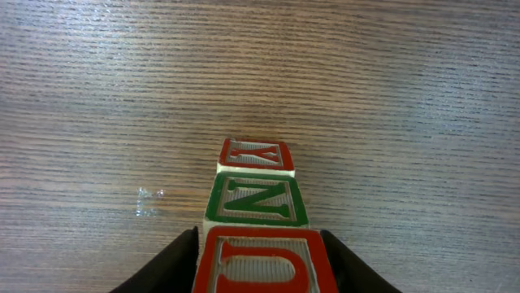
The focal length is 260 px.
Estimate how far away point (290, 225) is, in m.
0.073
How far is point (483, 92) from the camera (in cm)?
12.1
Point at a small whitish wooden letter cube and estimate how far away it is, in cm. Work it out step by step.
Position in the image: (255, 199)
Edge pixels: (208, 205), (301, 196)
Span in the image = sqrt((301 - 208)^2 + (205 - 196)^2) = 93 px
Actual span ≈ 3.0 cm
Depth = focal length * actual span / span in the image = 260 * 3.0 / 93 = 8.4 cm
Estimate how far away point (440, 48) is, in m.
0.113
